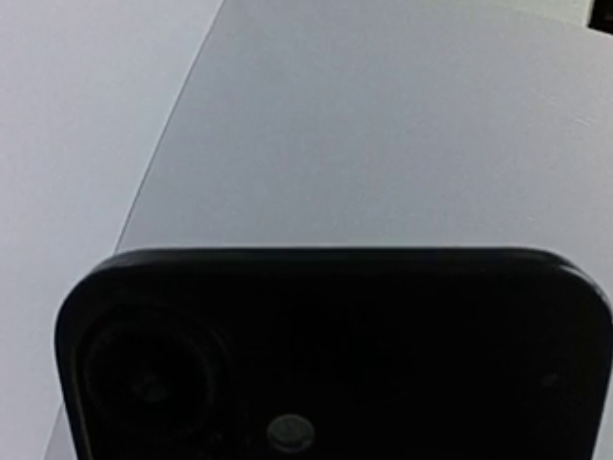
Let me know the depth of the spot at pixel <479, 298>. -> 7.4 cm
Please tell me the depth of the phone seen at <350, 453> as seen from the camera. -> 7.9 cm
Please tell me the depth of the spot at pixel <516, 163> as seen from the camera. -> 79.1 cm
